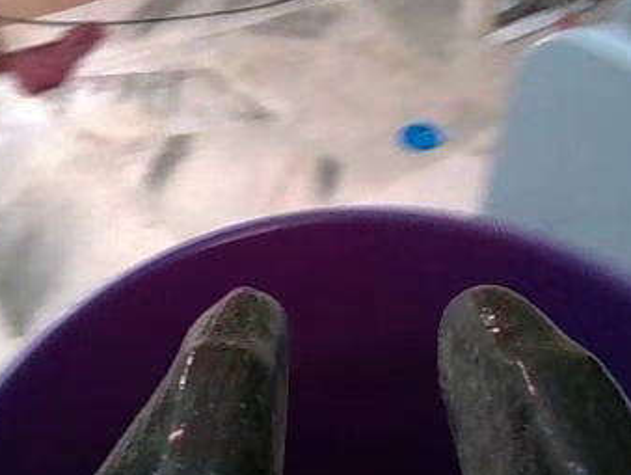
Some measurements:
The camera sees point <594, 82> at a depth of 30.0 centimetres.
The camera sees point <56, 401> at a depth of 25.2 centimetres.
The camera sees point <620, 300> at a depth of 24.6 centimetres.
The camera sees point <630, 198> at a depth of 29.6 centimetres.
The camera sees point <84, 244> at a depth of 109.6 centimetres.
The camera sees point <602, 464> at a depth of 6.2 centimetres.
